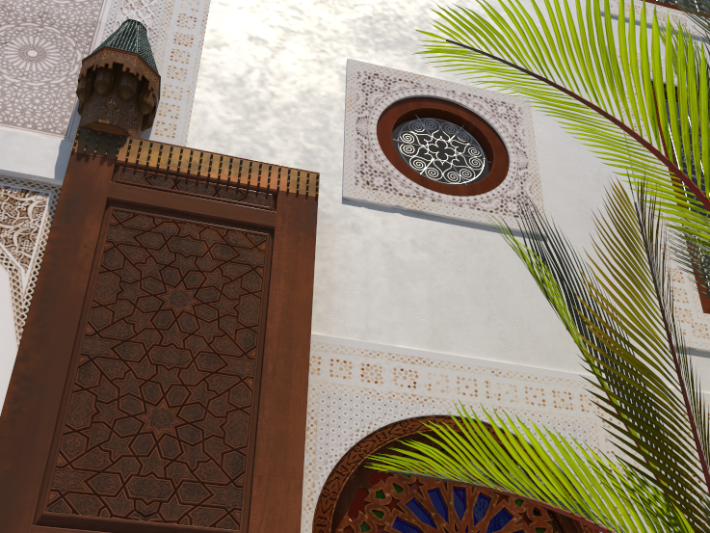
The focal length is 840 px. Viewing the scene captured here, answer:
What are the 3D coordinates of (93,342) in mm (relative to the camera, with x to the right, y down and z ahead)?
(-526, 154, 1723)

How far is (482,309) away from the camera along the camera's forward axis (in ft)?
6.91

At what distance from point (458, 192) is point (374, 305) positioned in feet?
1.61

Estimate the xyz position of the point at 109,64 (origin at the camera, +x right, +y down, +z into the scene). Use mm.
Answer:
(-584, -471, 2156)

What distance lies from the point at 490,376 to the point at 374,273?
39cm

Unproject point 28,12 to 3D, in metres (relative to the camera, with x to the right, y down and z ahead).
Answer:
(-0.85, -0.65, 2.39)

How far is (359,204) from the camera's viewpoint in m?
2.24

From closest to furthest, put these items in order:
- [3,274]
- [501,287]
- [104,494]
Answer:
1. [104,494]
2. [3,274]
3. [501,287]

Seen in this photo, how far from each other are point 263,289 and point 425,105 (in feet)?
3.02

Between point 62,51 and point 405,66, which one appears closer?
point 62,51

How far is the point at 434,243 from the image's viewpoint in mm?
2215

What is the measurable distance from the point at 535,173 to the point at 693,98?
918 millimetres

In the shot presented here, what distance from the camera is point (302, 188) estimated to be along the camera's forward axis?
2.13m

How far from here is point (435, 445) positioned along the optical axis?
1.84m

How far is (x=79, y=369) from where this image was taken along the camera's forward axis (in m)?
1.67

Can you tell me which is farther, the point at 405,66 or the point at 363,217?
the point at 405,66

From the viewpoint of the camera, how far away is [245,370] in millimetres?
1759

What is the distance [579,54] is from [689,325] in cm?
94

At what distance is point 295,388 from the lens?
175 centimetres

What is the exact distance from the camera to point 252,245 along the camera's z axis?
78.0 inches

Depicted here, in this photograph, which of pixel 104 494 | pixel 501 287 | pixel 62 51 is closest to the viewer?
pixel 104 494

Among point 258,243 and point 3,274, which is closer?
point 3,274

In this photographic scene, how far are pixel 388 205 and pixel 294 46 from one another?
2.04ft
